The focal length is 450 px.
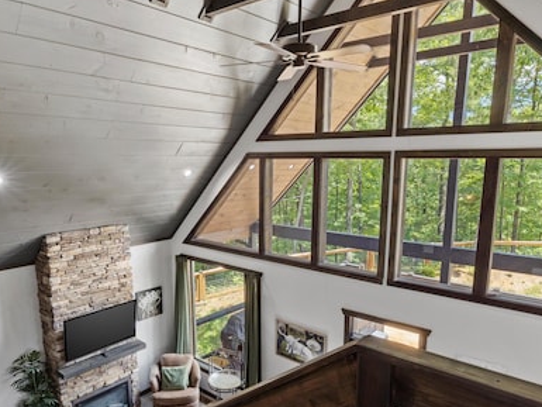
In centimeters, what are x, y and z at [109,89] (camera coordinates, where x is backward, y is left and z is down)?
(-406, 144, -100)

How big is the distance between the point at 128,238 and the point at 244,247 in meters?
1.73

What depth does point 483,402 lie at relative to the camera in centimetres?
71

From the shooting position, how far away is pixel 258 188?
20.8ft

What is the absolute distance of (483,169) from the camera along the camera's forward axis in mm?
4480

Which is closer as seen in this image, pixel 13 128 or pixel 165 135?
pixel 13 128

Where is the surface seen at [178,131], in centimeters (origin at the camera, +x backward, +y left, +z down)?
(-519, 107, -81)

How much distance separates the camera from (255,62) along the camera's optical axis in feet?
15.2

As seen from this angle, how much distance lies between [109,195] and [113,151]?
3.06 ft

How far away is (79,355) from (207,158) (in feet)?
10.5

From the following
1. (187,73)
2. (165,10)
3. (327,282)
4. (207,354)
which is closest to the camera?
(165,10)

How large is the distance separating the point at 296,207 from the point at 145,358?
3731mm

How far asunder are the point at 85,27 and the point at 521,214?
13.6 feet

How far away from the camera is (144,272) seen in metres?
7.19

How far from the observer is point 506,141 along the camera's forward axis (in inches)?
169

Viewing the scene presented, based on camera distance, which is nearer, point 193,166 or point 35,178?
point 35,178

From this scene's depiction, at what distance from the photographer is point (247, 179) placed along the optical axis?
644cm

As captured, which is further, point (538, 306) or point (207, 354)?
point (207, 354)

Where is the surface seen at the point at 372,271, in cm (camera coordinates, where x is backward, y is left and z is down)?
(-529, -118, 80)

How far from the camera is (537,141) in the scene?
415 cm

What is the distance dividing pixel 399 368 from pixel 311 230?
5.01 m

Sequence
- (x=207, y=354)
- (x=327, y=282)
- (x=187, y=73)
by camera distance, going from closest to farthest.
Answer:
(x=187, y=73) < (x=327, y=282) < (x=207, y=354)

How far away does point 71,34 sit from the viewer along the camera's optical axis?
3.42 metres
